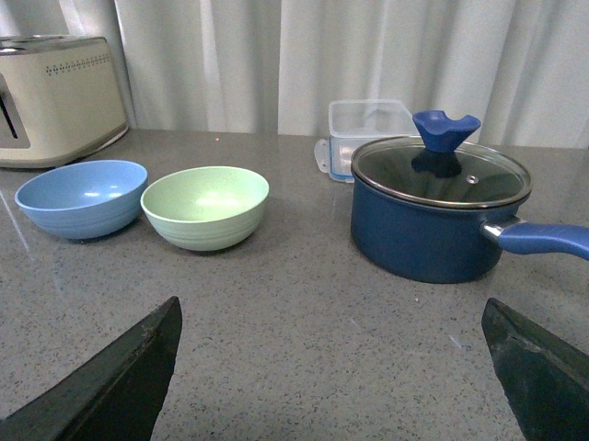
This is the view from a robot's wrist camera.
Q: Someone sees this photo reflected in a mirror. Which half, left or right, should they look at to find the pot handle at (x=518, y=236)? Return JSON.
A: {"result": "left"}
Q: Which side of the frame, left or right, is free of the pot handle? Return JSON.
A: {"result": "left"}
